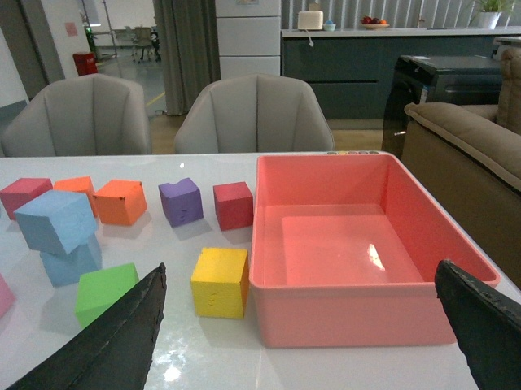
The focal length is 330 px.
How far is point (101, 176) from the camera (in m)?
0.769
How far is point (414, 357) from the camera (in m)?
0.359
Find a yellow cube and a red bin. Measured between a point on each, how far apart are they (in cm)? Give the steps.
Yellow cube: pixel (220, 281), depth ~ 37.6 cm
Red bin: pixel (358, 313), depth ~ 33.2 cm
Gap across the image ~ 14.9 cm
Depth gap = 37.6 - 33.2 = 4.4 cm
Distance = sqrt(gap across the image**2 + depth gap**2) = sqrt(14.9**2 + 4.4**2) = 15.5 cm
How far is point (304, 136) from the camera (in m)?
1.031
